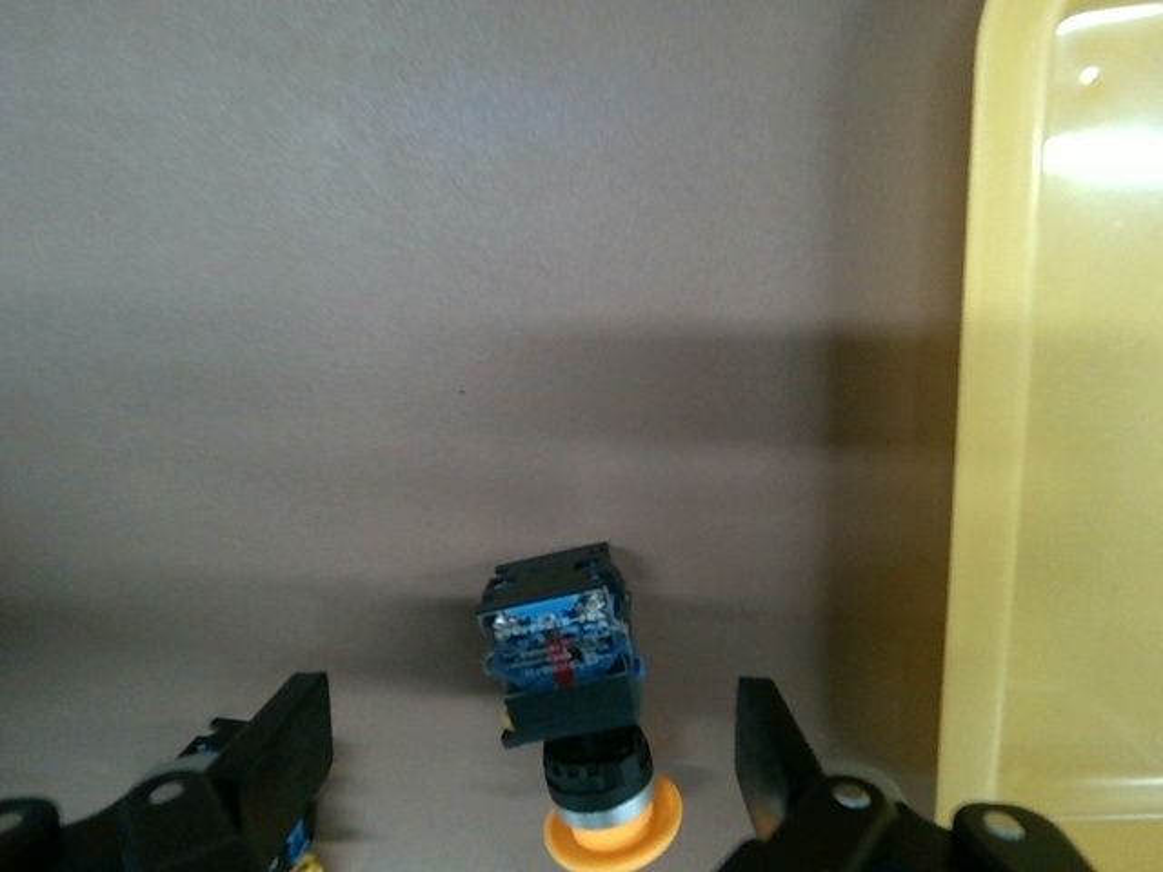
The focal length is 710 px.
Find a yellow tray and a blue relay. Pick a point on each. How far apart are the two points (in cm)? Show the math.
Yellow tray: pixel (1051, 709), depth ≈ 19.7 cm
Blue relay: pixel (564, 658), depth ≈ 17.3 cm
Offset in the image plane ≈ 13.9 cm
Depth offset = 19.7 − 17.3 = 2.4 cm
Straight-line distance = √(offset in the image plane² + depth offset²) = √(13.9² + 2.4²) = 14.1 cm
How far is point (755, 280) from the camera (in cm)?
17.3
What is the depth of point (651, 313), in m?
0.18
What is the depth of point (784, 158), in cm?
16.5
